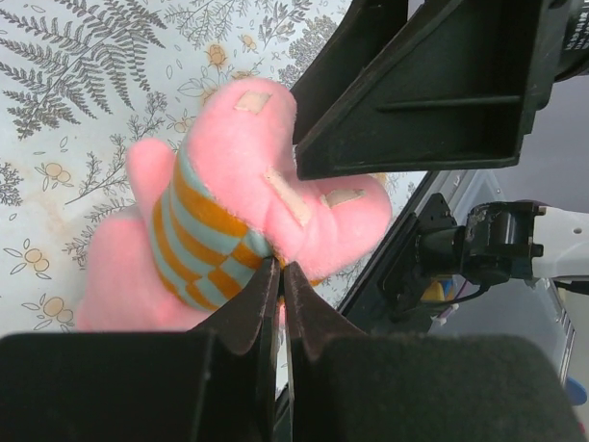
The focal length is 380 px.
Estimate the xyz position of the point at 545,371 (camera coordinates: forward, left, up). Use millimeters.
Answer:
(33, -22, -13)

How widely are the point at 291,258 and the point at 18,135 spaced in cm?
22.5

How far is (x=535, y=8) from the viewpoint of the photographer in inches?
4.64

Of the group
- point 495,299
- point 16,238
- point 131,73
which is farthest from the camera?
point 495,299

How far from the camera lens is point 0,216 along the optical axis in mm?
237

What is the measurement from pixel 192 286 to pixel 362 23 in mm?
142

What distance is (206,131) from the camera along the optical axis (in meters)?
0.15

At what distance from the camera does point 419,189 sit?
54.9 centimetres

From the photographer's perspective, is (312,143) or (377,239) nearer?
(312,143)

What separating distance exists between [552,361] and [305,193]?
863 millimetres

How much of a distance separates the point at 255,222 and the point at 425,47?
0.278ft

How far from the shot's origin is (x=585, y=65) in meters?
0.17

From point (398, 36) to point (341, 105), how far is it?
1.17 inches

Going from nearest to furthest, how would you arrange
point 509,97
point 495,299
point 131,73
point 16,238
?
1. point 509,97
2. point 16,238
3. point 131,73
4. point 495,299

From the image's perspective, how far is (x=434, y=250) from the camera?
18.74 inches

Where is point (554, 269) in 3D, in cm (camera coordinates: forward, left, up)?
(37.9, -26.0, -4.8)

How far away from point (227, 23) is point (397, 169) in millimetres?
305

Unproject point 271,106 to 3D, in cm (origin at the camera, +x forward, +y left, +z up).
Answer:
(15.5, 0.9, 4.7)

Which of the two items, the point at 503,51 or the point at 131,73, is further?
the point at 131,73

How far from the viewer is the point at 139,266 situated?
182 millimetres

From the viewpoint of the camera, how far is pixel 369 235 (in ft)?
0.53

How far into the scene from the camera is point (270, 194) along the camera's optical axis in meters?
0.14
